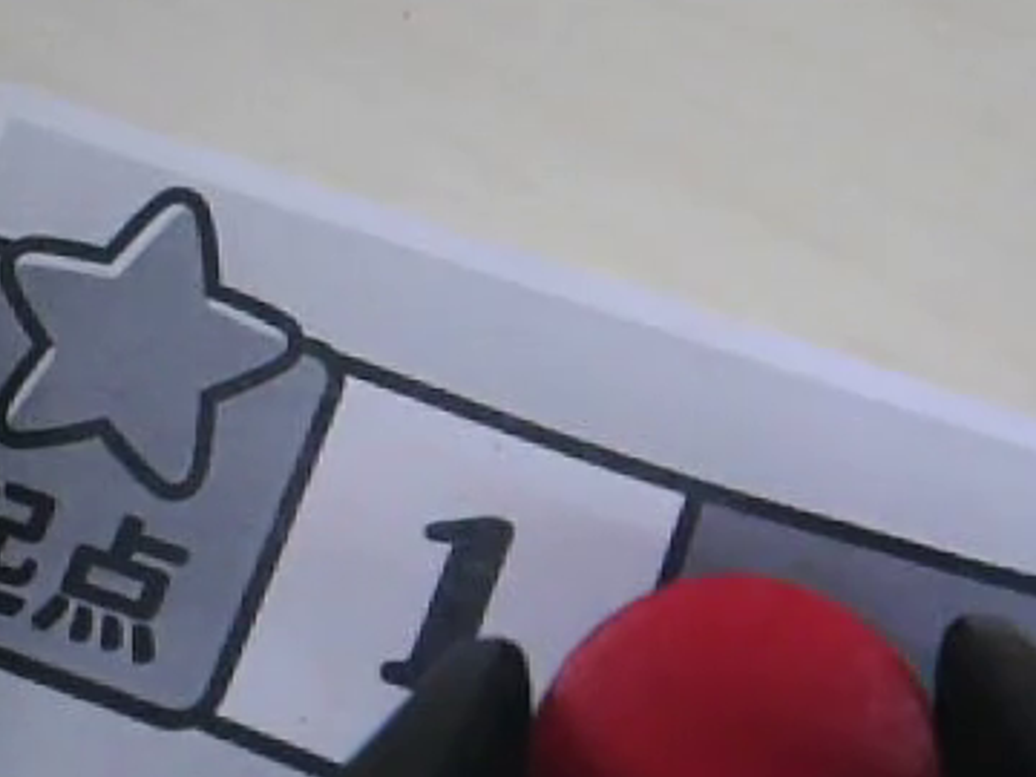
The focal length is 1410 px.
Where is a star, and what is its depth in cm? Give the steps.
Position in the image: (139, 332)
Opposite edges: (4, 286), (275, 376)
Apparent span = sqrt((275 - 4)^2 + (376 - 286)^2) = 286 px
Physical span ≈ 3.7 cm
Distance from the camera = focal length * physical span / apparent span = 1410 * 3.7 / 286 = 18.2 cm
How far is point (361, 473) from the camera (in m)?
0.17
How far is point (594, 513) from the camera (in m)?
0.17
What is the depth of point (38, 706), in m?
0.17
